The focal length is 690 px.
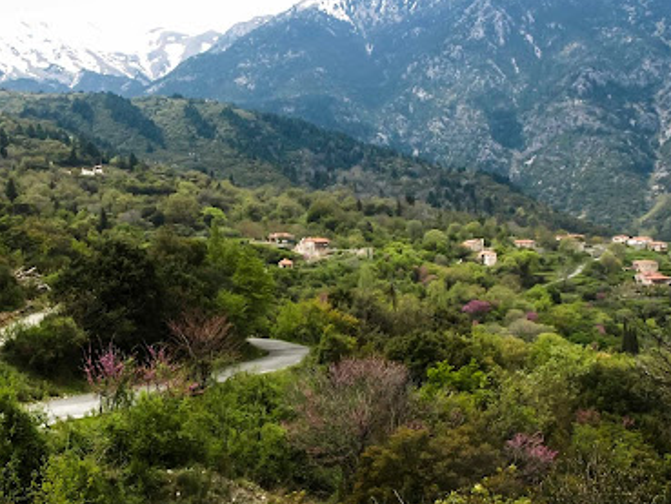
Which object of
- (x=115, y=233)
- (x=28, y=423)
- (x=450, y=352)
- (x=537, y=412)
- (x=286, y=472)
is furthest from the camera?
(x=115, y=233)

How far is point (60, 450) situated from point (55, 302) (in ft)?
56.6

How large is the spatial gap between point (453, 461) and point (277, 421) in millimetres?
7585

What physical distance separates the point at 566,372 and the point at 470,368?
394 centimetres

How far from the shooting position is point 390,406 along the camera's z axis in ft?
66.6

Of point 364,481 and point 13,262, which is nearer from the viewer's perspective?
point 364,481

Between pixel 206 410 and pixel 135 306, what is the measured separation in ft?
29.4

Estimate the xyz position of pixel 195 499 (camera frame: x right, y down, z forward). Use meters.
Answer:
(-3.13, 5.50, 15.18)

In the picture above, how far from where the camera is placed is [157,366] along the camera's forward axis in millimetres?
18564

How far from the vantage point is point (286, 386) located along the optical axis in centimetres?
2432

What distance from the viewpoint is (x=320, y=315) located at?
3824cm

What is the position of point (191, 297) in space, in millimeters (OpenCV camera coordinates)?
(-6314, 2002, 29770)

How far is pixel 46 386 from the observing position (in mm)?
23912

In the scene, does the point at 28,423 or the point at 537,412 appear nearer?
the point at 28,423

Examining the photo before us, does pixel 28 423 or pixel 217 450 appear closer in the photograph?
pixel 28 423

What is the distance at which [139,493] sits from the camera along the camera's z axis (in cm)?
1390

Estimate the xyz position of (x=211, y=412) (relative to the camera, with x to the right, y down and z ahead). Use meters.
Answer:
(-3.72, 4.80, 20.48)

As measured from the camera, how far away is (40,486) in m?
10.9

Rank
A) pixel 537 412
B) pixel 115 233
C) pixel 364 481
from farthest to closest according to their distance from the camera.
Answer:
1. pixel 115 233
2. pixel 537 412
3. pixel 364 481

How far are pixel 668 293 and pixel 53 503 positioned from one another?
83.2 meters

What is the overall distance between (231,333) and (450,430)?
16513mm

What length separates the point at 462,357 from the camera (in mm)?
29015

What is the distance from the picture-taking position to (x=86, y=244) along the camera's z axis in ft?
185
